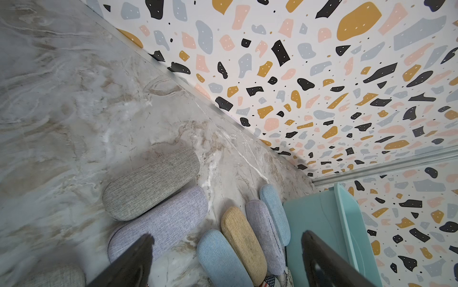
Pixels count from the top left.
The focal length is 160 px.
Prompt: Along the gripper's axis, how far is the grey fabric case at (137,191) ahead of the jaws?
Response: 11.2 cm

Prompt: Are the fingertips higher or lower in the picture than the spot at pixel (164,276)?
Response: higher

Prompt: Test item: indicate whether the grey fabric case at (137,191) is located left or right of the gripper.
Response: left

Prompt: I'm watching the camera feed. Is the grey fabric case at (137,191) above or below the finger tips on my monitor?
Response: above

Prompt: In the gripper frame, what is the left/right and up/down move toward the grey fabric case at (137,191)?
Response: 12.3 cm left; 6.2 cm down

